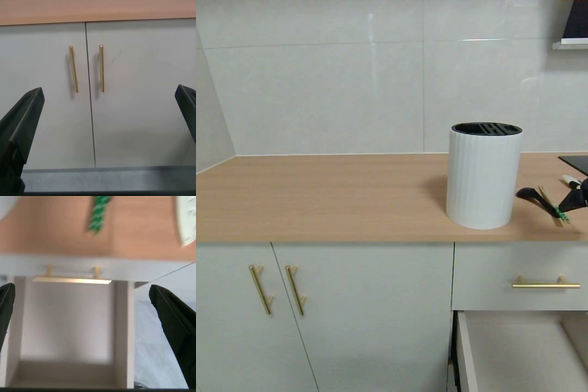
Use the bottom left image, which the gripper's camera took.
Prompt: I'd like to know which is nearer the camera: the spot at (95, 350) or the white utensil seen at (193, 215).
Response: The white utensil seen at (193, 215) is nearer.

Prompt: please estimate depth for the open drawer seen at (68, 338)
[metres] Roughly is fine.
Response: Around 0.60 metres.

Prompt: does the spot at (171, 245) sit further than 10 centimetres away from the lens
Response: yes

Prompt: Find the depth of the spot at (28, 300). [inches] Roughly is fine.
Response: Estimated at 23 inches.

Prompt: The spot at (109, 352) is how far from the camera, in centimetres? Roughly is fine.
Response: Around 61 centimetres.

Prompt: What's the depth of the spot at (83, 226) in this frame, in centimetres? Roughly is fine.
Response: 22 centimetres.

